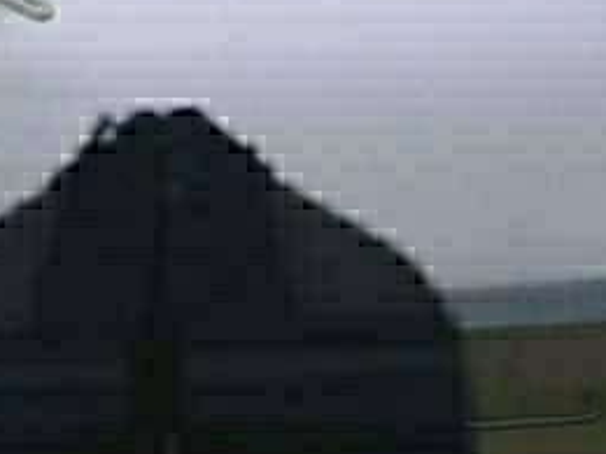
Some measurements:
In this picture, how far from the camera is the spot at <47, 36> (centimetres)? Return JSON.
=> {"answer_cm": 124.8}
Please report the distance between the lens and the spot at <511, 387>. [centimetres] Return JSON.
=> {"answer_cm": 99.5}
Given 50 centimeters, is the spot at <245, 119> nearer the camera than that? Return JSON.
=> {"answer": false}
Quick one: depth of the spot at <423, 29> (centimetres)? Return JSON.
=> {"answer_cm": 126.7}
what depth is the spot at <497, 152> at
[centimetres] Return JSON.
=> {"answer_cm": 109.0}
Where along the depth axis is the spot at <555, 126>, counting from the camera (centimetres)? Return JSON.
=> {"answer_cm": 112.0}
